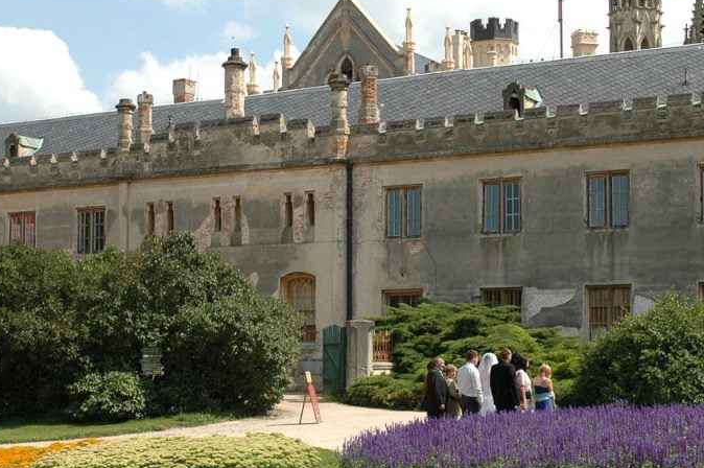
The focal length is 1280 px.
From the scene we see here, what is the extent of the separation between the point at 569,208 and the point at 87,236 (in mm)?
16737

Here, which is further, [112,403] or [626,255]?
[626,255]

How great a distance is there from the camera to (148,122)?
42383mm

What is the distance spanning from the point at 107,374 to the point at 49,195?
1515cm

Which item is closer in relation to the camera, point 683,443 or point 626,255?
point 683,443

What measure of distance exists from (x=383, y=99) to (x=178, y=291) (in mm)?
14098

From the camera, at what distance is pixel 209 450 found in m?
17.2

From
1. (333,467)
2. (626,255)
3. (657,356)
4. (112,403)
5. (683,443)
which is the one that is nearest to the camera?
(683,443)

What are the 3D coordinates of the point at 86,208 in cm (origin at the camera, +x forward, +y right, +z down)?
(4270, -877, -84)

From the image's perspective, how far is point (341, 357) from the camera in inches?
1320

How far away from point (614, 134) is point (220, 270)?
11175mm

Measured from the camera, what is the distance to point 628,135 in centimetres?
3406

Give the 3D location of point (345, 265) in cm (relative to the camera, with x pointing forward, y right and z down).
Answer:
(3763, -20, 94)

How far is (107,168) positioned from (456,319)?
50.3 ft

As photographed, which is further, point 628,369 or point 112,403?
point 112,403

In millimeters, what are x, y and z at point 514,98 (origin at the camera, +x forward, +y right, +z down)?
(36863, 4691, -3908)

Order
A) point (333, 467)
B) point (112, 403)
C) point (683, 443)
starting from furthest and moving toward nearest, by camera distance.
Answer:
point (112, 403), point (333, 467), point (683, 443)

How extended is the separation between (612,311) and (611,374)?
10.6 meters

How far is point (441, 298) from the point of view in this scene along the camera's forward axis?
119 feet

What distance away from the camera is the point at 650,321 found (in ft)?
77.3

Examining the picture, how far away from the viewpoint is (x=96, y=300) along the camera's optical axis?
3065cm

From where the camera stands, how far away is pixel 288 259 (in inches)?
1520

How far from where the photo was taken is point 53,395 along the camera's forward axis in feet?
100
